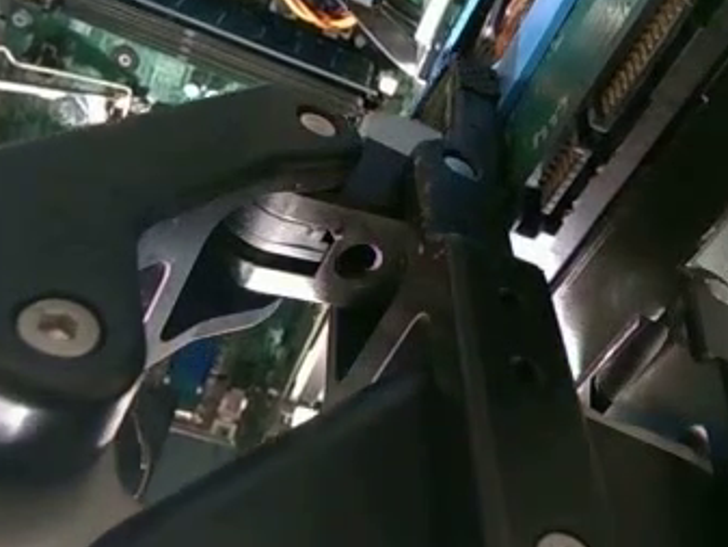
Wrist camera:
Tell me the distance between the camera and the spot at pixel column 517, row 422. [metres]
0.074

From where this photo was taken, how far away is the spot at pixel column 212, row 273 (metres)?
0.104

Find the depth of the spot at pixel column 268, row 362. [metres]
0.481

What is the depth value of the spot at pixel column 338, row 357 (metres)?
0.108

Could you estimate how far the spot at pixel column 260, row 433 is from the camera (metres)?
0.469

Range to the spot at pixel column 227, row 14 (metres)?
0.339

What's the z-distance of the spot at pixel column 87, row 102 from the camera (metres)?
0.387

